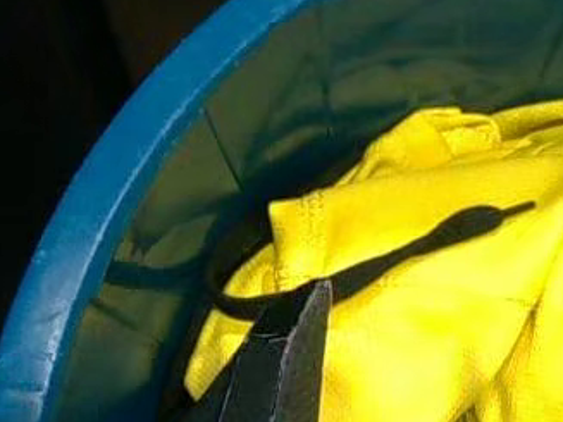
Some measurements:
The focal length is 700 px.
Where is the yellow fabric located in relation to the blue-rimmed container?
Inside the container

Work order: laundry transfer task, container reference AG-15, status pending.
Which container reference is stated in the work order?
The container reference stated in the work order is AG-15.

How far into the scene is pixel [455, 116], counting from the camera?
About 0.242 metres.

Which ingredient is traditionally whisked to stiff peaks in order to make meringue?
Egg whites

I need to know: is the yellow cloth near [519, 369] nearer the camera than pixel [93, 257] is? Answer yes or no.
No.

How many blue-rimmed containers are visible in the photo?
There is one blue-rimmed container visible.

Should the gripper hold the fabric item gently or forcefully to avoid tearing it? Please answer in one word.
Gently

